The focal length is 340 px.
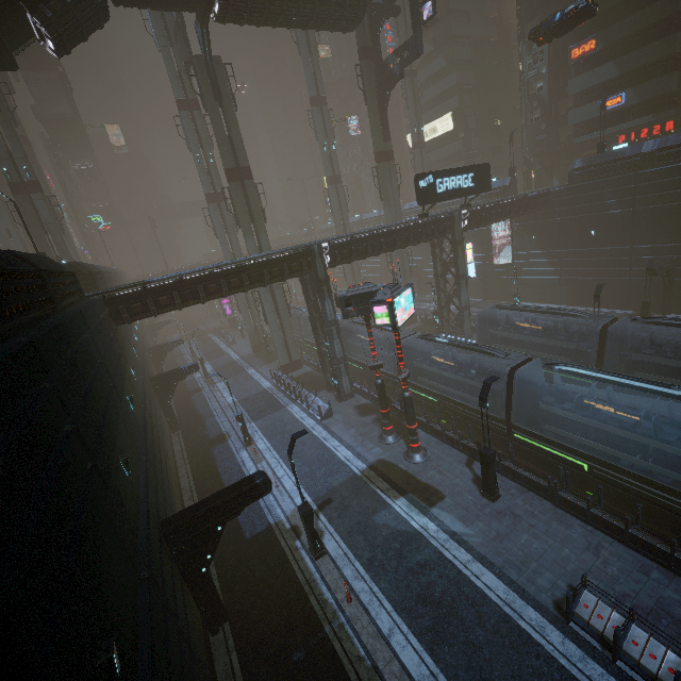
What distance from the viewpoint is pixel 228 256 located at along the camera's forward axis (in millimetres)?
39562

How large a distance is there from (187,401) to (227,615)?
77.4 feet

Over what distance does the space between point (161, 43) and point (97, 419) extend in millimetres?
41086

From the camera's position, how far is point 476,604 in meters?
11.4

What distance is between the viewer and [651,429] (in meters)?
13.0

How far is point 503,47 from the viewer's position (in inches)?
2124

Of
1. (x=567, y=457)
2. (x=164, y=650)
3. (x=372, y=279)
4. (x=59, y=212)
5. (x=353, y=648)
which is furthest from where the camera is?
(x=372, y=279)

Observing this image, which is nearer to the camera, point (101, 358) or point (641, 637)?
point (641, 637)

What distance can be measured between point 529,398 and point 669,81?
36.9 meters

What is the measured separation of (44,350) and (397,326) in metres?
12.0

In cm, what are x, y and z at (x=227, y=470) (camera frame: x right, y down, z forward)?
(-708, 814, 2127)

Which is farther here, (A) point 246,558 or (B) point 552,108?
(B) point 552,108

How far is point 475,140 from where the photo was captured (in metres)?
54.2

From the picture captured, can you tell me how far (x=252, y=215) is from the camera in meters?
29.9

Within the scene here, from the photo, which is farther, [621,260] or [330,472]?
[621,260]

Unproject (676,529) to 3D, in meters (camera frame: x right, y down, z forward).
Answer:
(11.92, 6.70, 12.09)

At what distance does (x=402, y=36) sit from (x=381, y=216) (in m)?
23.3

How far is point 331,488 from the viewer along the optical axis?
17.9 m

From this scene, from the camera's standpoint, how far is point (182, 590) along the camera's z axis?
422 inches

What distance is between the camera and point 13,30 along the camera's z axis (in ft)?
62.8

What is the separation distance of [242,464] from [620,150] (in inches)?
1550

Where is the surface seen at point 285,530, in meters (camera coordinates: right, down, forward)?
(-2.57, 8.89, 15.95)

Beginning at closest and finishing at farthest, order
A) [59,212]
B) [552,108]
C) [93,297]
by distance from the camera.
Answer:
[93,297], [552,108], [59,212]
